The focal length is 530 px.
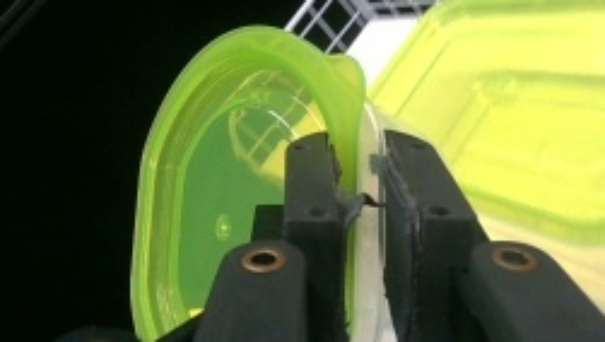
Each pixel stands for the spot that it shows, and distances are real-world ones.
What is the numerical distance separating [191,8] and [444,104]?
1054mm

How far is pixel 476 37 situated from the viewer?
0.813ft

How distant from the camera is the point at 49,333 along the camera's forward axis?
1.195 meters

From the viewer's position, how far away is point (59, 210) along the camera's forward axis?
1.144 metres

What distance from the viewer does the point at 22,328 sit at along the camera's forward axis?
3.818 feet

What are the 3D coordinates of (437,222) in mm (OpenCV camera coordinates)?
(20, 8, 78)

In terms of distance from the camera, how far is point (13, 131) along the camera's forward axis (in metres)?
1.062

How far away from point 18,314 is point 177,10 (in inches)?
29.53

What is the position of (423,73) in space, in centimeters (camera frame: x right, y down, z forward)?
(5.9, -4.8, 25.4)

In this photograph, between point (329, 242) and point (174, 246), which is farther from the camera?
point (174, 246)

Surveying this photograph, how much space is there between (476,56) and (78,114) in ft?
3.413

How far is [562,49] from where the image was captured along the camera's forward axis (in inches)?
8.41

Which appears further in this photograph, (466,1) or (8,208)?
(8,208)

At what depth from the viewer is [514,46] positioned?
232 millimetres

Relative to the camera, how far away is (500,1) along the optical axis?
0.791 ft

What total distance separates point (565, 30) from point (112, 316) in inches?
49.28

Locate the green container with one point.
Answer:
(215, 208)

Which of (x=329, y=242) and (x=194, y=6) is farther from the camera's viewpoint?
(x=194, y=6)
